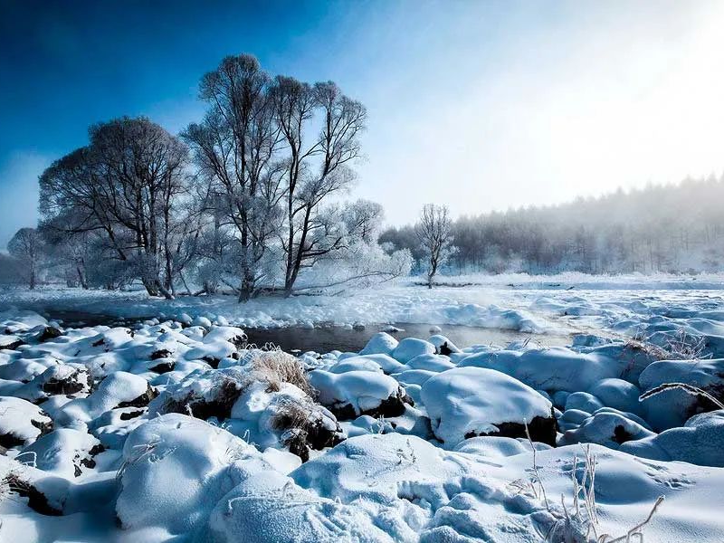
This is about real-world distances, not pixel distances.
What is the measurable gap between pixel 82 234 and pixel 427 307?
18.2 metres

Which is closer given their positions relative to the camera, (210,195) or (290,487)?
(290,487)

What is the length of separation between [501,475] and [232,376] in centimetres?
293

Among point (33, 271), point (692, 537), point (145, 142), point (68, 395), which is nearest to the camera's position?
point (692, 537)

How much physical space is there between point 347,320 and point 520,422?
10.0 meters

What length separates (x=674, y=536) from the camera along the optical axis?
146 centimetres

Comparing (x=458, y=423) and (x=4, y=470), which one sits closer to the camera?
(x=4, y=470)

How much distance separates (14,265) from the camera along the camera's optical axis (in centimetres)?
3195

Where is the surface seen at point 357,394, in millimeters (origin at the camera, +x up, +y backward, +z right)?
(-1578, -4266, -59)

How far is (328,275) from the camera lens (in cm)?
1674

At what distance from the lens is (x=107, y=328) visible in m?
8.49

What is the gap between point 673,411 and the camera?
158 inches

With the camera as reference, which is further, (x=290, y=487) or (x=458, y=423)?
(x=458, y=423)

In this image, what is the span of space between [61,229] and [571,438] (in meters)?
21.7

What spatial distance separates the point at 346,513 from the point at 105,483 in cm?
188

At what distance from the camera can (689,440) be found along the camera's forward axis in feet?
9.48

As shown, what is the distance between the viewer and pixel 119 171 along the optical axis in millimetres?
15838

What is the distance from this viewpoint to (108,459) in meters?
2.74

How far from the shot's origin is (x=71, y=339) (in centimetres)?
724

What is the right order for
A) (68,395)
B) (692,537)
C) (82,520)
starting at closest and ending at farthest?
(692,537) → (82,520) → (68,395)

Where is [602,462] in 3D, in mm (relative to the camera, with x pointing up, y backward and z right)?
(-1245, -2227, 1565)

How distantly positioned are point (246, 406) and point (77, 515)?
163cm

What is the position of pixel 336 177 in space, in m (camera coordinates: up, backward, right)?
(4.45, -15.76, -1.25)
